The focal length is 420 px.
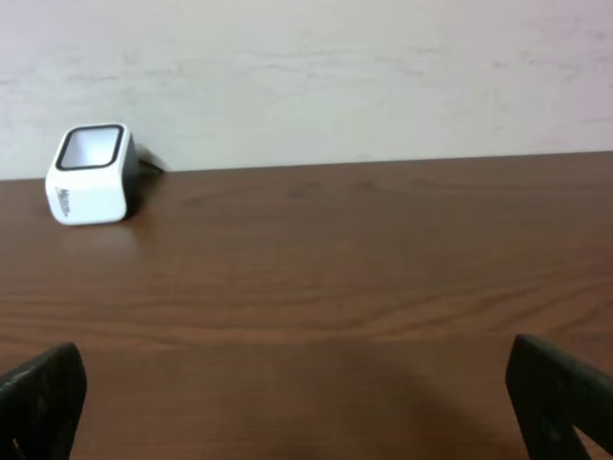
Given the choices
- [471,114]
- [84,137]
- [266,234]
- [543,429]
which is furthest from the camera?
[471,114]

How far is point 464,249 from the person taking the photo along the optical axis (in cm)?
42.2

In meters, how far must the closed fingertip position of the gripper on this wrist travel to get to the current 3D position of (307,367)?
0.216

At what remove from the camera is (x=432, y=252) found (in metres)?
0.419

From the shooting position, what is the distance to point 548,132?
24.18 inches

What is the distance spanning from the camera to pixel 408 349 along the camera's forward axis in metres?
0.313

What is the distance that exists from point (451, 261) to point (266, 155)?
31.9cm

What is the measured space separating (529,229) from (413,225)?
121 mm

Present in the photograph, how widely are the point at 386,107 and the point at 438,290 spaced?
0.311 metres

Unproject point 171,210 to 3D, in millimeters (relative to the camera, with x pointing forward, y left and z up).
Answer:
(514, 170, 25)

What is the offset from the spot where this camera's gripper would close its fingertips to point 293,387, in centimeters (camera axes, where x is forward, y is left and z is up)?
(19.1, 0.5, -7.4)

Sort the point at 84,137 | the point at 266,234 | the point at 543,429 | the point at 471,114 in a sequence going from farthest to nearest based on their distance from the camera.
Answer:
the point at 471,114, the point at 84,137, the point at 266,234, the point at 543,429

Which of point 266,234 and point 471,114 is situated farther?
point 471,114

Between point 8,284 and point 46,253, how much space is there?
0.054m

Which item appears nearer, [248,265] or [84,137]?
[248,265]

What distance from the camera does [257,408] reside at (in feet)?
0.892

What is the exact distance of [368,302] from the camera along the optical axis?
35.9 cm

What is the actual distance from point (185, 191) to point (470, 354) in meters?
0.408

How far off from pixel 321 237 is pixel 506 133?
1.152ft

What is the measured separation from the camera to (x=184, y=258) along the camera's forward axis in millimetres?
422

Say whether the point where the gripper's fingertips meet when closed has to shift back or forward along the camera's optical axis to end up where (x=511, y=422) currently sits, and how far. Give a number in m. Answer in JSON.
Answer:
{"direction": "forward", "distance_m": 0.164}

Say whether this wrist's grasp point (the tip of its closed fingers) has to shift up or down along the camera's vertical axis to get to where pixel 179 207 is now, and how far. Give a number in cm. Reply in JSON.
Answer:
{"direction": "up", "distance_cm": 6.3}

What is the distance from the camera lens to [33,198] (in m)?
0.558

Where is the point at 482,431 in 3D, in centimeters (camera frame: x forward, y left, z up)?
(25.4, -10.6, -12.2)

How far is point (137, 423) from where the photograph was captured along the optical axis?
0.864 feet

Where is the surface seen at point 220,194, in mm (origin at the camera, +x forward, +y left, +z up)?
(546, 115, 47)

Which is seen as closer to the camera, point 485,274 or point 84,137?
point 485,274
